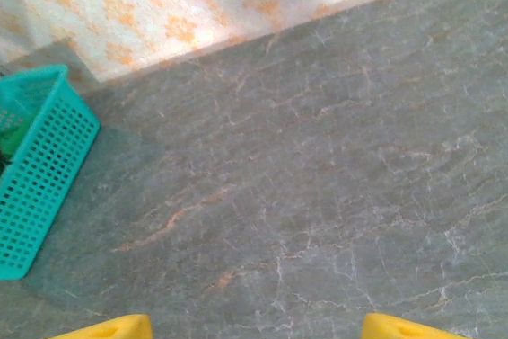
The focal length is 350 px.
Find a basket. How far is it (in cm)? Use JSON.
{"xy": [6, 238], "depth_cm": 48.2}
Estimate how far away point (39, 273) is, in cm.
51.2
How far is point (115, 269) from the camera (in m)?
0.437
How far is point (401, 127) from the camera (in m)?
0.331
